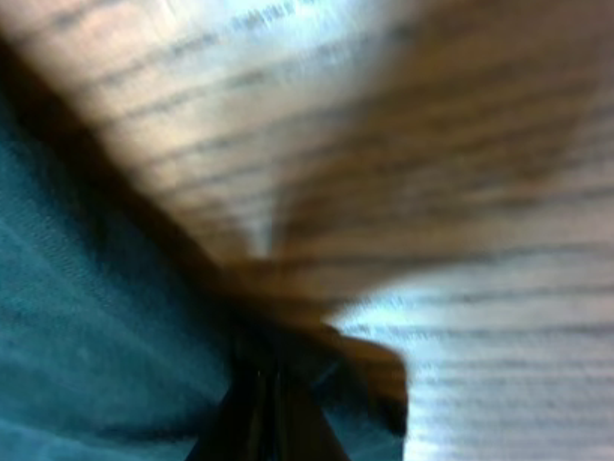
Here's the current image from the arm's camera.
Find the depth of the point at (457, 277). No need to be exact. Say it as you would aloud. -> Nine centimetres.
Depth of the point at (305, 326) from the viewer? No need to be exact. Say it as you would aloud. -> Ten centimetres.
What's the length of the vector from the point at (449, 232) to the point at (305, 326)? No need to be exact. Say it as you would aloud. -> Four centimetres.
